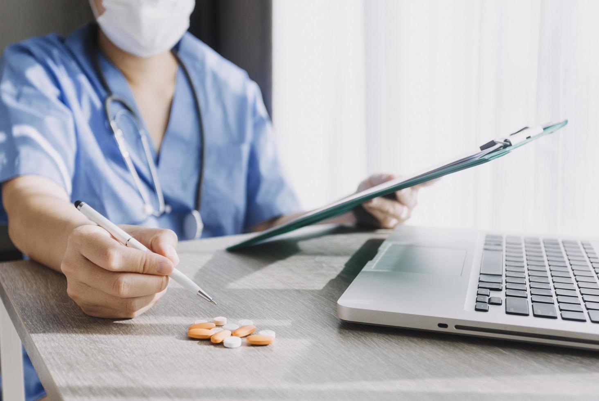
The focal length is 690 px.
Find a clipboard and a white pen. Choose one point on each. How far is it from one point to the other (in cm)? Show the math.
Clipboard: at (404, 182), depth ≈ 58.6 cm
White pen: at (136, 245), depth ≈ 57.0 cm
Gap across the image ≈ 22.9 cm
Depth gap = 58.6 − 57.0 = 1.6 cm
Straight-line distance = √(gap across the image² + depth gap²) = √(22.9² + 1.6²) = 23.0 cm
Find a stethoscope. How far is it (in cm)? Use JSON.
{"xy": [148, 208], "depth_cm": 98.0}
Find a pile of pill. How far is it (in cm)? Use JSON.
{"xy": [229, 332], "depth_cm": 53.2}
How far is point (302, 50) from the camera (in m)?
1.467
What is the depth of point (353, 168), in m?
1.355
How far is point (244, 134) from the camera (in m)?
1.125
